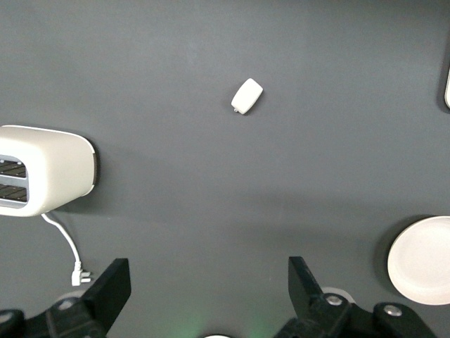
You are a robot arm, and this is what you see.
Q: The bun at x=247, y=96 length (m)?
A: I make the bun at x=247, y=96 about 0.066 m.
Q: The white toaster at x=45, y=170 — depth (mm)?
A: Approximately 444 mm.
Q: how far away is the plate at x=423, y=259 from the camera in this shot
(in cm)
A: It's roughly 56.6 cm from the lens.
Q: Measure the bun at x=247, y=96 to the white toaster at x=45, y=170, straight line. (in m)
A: It's about 0.368 m.
